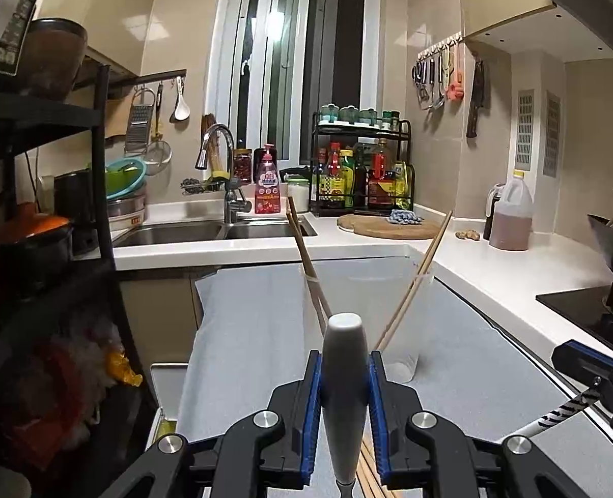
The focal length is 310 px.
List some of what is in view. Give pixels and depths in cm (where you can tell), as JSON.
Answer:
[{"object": "sink", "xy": [214, 230]}, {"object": "black-striped handle", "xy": [557, 413]}, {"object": "white-handled fork", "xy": [344, 398], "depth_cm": 9.7}, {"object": "grey mat", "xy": [254, 317], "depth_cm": 53.9}]

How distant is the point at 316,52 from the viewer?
125.4cm

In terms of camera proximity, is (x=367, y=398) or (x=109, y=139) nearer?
(x=367, y=398)

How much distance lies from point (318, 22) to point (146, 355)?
5.015ft

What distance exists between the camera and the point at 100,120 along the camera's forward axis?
590 mm

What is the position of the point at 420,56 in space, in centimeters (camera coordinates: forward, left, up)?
(106.2, -43.6, 81.6)

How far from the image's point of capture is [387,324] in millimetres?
340

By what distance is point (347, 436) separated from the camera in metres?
0.10

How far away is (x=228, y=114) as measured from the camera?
1312mm

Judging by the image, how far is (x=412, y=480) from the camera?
5.5cm

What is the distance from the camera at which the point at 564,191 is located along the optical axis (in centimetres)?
79.3

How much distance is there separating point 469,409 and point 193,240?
1.02 meters

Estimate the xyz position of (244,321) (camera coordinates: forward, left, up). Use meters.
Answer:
(0.523, 0.109, -0.122)

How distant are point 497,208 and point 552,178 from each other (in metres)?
0.28

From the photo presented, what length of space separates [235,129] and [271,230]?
0.53 meters

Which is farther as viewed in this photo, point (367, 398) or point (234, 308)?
point (234, 308)

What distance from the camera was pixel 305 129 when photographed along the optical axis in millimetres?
1345
